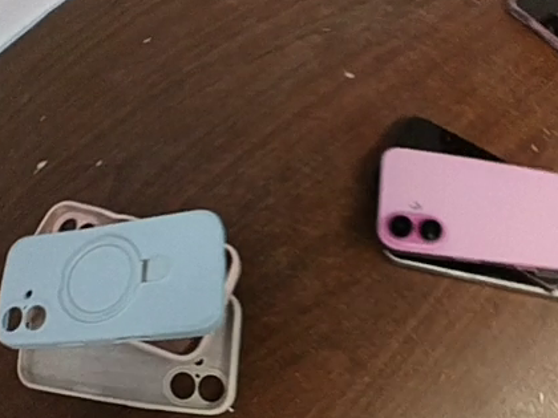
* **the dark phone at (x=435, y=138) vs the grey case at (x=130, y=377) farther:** the dark phone
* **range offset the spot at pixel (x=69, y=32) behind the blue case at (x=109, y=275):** 14.0 cm
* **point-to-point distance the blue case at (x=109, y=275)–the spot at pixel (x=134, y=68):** 19.1 cm
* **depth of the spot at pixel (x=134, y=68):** 35.5 cm
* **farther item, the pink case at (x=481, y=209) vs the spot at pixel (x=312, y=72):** the spot at pixel (x=312, y=72)
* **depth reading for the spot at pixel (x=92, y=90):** 35.0 cm
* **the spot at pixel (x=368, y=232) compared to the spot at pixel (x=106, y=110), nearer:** the spot at pixel (x=368, y=232)
